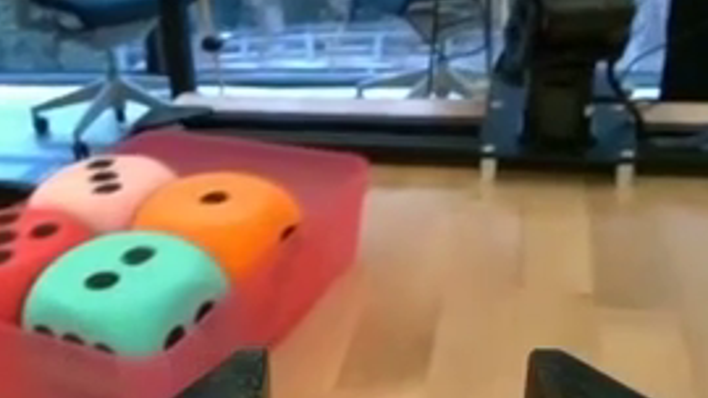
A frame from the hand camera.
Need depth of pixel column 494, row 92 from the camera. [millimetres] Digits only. 788
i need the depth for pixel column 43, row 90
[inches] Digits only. 133.0
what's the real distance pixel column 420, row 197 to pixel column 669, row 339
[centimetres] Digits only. 22.9
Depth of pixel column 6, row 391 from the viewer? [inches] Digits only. 16.6
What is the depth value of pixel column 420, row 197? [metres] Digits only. 0.658
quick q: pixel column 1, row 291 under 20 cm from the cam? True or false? False.
